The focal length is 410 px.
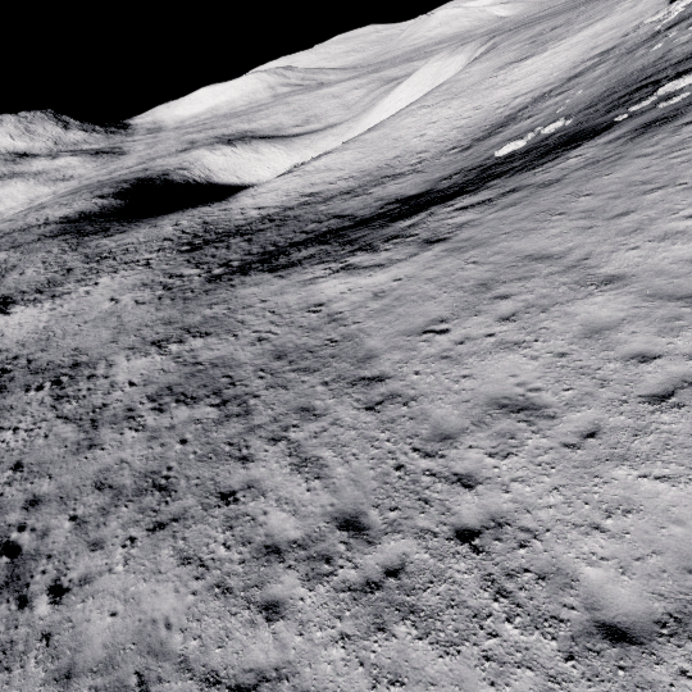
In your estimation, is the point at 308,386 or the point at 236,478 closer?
the point at 236,478

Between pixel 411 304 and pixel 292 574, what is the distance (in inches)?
340

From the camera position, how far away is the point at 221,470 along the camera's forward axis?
11.0m

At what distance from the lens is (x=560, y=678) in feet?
16.7

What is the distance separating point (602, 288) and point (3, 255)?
243 ft

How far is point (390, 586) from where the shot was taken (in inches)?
269

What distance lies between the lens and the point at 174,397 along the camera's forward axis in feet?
50.2

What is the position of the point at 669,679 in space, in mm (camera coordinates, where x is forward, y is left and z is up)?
(4675, -3642, -3737)

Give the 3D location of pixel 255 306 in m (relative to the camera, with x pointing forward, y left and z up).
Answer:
(20.23, 4.41, 1.97)

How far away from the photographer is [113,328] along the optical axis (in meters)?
25.8

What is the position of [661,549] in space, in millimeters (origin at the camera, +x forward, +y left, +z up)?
(5546, -4273, -2729)

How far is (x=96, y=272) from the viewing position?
4127cm

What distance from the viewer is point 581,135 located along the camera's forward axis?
19.3 meters

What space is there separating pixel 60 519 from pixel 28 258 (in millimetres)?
56063

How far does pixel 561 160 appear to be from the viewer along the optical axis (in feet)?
56.7

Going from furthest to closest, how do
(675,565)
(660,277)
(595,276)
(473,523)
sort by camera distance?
(595,276)
(660,277)
(473,523)
(675,565)

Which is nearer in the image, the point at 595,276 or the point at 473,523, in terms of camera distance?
the point at 473,523

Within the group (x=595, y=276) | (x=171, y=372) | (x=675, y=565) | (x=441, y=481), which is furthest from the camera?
(x=171, y=372)

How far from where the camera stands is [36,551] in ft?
37.0

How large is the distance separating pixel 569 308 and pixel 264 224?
113 feet

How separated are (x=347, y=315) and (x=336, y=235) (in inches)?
509

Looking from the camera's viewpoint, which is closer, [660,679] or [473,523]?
[660,679]

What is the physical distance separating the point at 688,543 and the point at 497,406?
3695 mm
